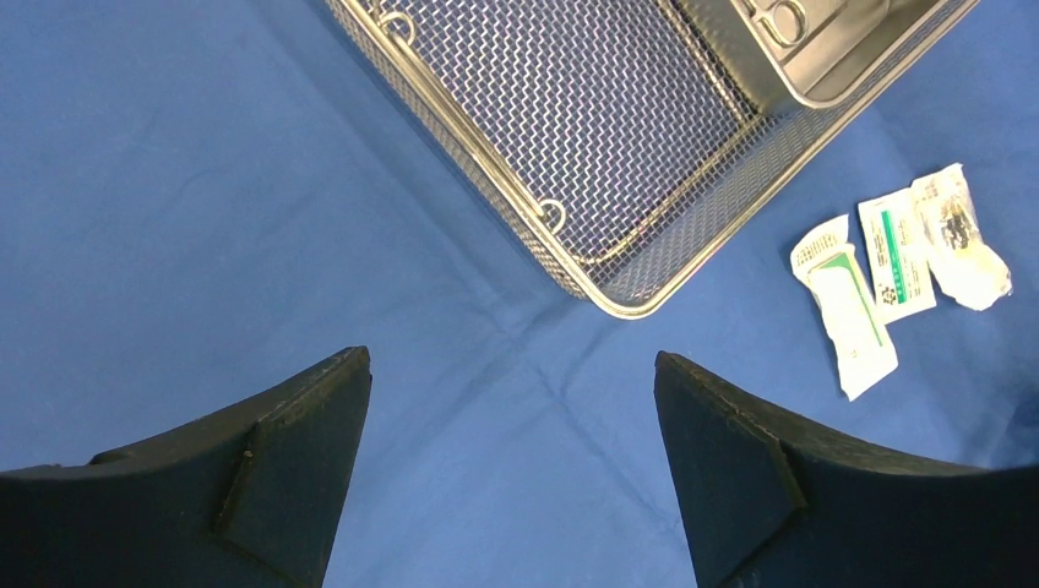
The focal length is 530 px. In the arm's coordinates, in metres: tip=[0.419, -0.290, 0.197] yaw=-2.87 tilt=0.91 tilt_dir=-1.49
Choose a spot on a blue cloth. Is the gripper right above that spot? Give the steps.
Blue cloth: at (246, 229)
Where the gripper would land: (445, 330)
Gap right in the image ~ -0.108 m
Gap up in the image ~ 0.056 m
Image right, in the arm's axes = (cos(yaw), sin(yaw)) = (cos(-2.87), sin(-2.87)) = (-0.963, -0.268)
Image up, in the arm's axes = (-sin(yaw), cos(yaw)) = (0.268, -0.963)
Move = gap right * image right + gap up * image up = -0.108 * (-0.963, -0.268) + 0.056 * (0.268, -0.963) = (0.119, -0.025) m
Target = tip + move = (0.419, -0.290) + (0.119, -0.025) = (0.538, -0.315) m
Distance to move = sqrt(0.119**2 + (-0.025)**2) = 0.122 m
Lined up (within 0.02 m)? 0.122 >= 0.02, so no
